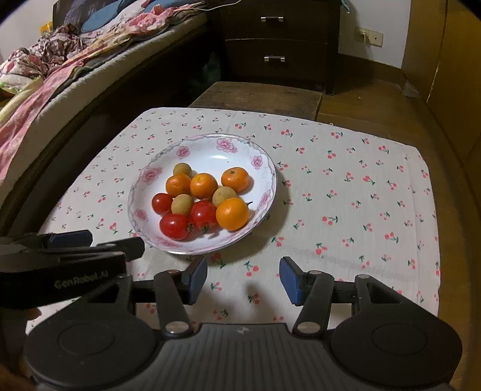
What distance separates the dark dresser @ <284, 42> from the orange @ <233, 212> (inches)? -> About 35.7 in
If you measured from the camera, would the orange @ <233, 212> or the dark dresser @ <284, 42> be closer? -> The orange
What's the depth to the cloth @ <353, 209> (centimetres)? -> About 25.0 cm
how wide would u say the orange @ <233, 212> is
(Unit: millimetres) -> About 35 mm
